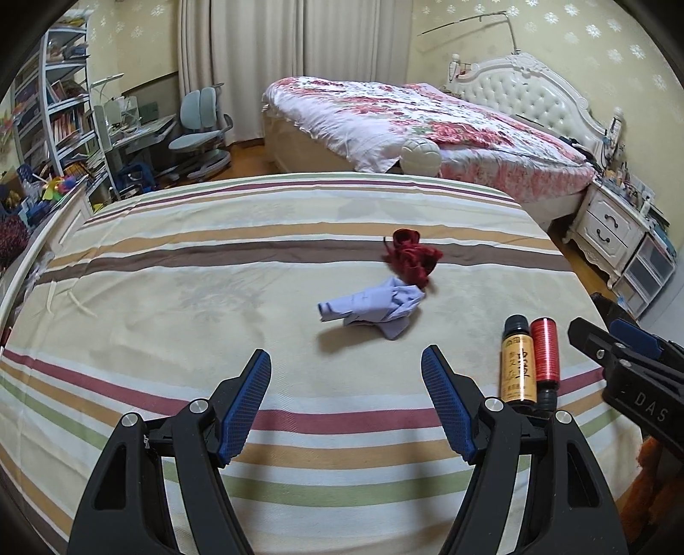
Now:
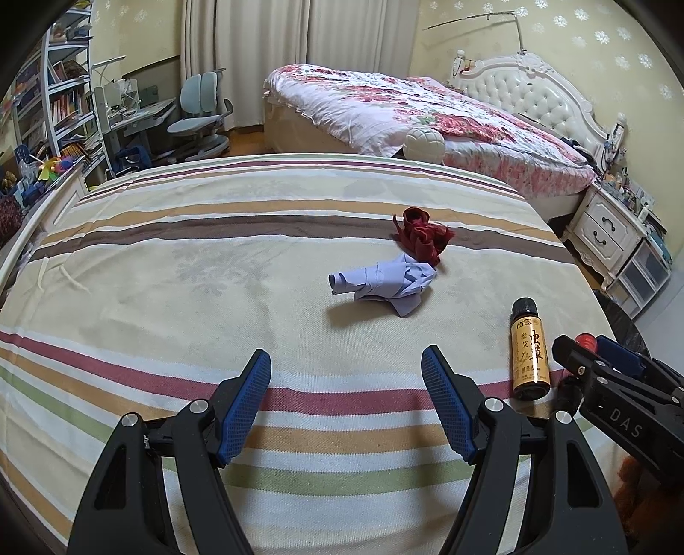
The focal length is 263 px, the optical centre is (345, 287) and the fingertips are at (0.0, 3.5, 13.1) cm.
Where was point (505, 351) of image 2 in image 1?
[494, 368]
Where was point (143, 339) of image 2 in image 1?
[150, 363]
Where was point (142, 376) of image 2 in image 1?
[150, 398]
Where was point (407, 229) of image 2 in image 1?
[397, 251]
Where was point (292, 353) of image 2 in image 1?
[285, 377]
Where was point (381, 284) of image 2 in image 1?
[368, 310]
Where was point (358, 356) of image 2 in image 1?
[348, 379]
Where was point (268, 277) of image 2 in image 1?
[263, 304]
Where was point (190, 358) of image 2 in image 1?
[193, 382]
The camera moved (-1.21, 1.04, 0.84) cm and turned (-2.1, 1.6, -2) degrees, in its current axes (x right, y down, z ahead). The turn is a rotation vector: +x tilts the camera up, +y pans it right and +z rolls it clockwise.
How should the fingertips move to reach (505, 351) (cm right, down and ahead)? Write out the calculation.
Same point in image 1: (494, 368)
Lens distortion: too large to triangulate
Depth: about 14.8 cm
Right of the camera: about 10.7 cm
Down from the camera: about 4.3 cm
From the fingertips = (right, down, depth) - fingertips = (10.7, 4.3, 14.8) - (0.0, 3.5, 13.1) = (10.7, 0.8, 1.7) cm
Between the fingers? no
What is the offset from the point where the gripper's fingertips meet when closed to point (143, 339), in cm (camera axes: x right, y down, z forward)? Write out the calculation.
Same point in image 1: (150, 363)
Lens distortion: too large to triangulate
Depth: about 13.1 cm
Right of the camera: about -13.2 cm
Down from the camera: about 3.4 cm
From the fingertips = (right, down, depth) - fingertips = (-13.2, 3.4, 13.1) - (0.0, 3.5, 13.1) = (-13.2, -0.1, 0.0) cm
Between the fingers? no
